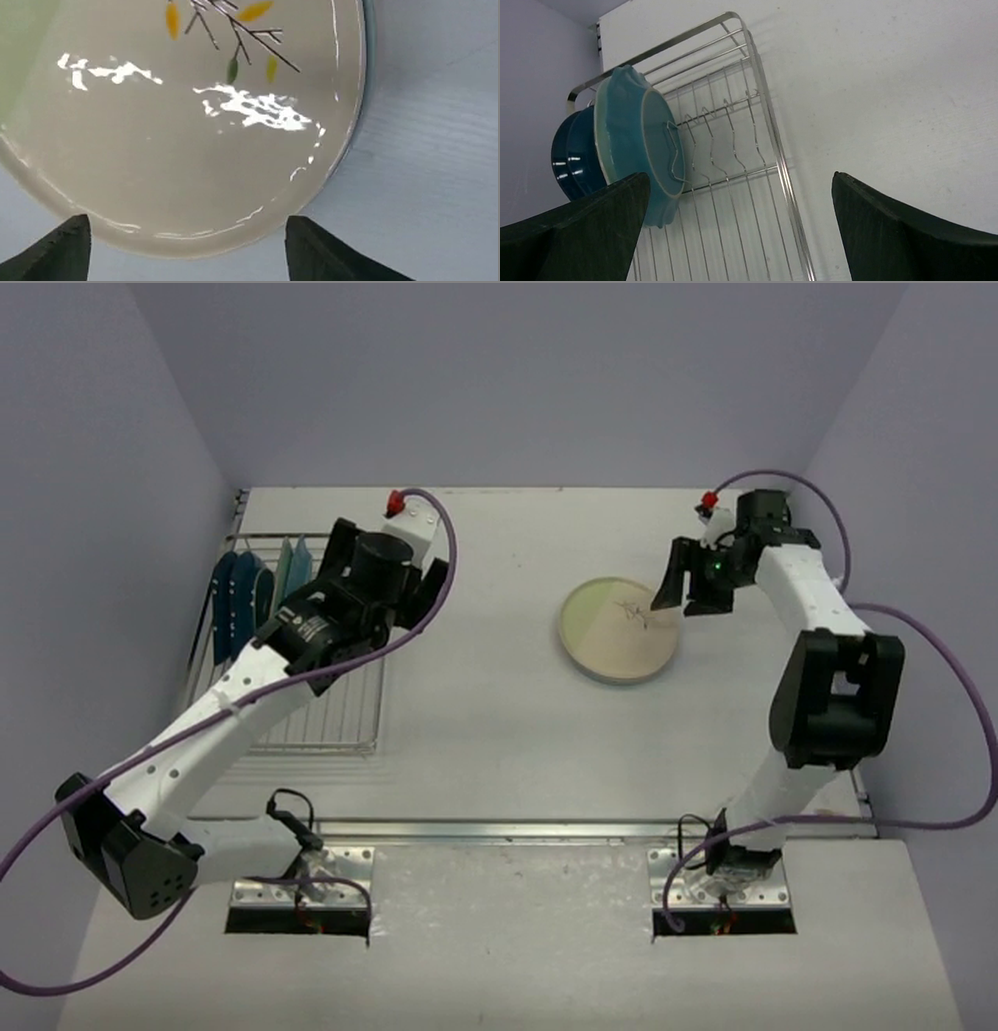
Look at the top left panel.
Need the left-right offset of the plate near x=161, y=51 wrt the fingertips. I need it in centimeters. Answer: Probably 1.2cm to the left.
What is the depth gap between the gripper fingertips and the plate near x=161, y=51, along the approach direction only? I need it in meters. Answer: The plate near x=161, y=51: 0.110m.
